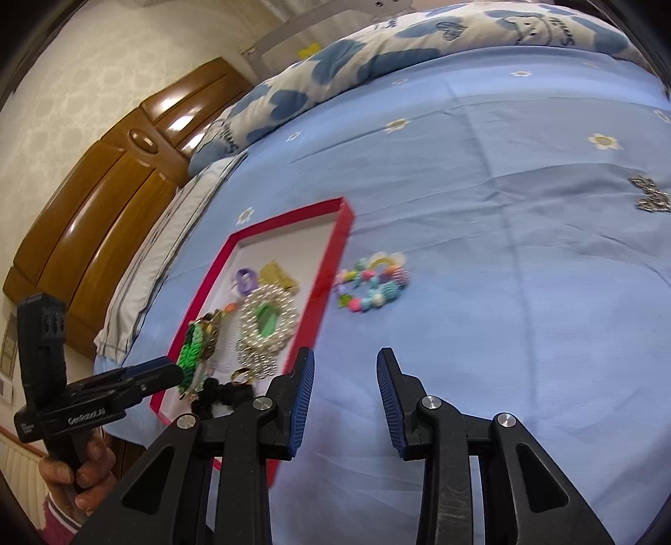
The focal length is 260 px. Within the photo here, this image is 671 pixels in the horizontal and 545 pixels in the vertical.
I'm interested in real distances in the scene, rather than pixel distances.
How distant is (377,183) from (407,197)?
2.33 inches

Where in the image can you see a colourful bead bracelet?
[373,285]

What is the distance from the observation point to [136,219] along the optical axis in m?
0.779

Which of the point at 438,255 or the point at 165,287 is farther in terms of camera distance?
the point at 165,287

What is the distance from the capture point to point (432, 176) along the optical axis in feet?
0.845

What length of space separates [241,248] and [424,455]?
1.278 ft

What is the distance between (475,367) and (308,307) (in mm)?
130

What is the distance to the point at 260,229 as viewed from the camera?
354mm

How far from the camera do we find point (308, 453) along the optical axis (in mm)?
155

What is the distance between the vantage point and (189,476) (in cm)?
4.5

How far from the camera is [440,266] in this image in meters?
0.194

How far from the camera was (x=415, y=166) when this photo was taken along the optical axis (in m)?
0.281

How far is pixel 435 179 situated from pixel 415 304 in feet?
0.509

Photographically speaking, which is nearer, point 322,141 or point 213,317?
point 213,317

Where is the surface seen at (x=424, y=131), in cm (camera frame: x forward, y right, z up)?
(31.7, 12.3, 23.1)

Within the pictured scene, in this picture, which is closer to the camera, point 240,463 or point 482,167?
point 240,463

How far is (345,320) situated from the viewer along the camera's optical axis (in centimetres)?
21.0

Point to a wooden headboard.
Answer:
(105, 201)

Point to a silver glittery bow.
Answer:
(652, 193)

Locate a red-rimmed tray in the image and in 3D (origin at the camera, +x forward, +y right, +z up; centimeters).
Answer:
(331, 268), at (23.5, -0.9, 1.8)

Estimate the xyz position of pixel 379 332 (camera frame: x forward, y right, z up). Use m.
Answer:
(0.188, 0.028, -0.033)
